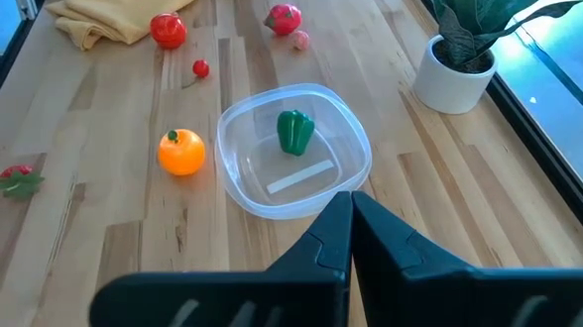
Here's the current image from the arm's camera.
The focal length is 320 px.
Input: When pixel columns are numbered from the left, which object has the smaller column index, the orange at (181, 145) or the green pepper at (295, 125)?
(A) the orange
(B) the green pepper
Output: A
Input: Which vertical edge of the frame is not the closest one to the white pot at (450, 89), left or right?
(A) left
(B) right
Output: A
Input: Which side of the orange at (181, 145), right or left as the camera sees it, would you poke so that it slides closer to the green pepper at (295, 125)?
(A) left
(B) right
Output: A
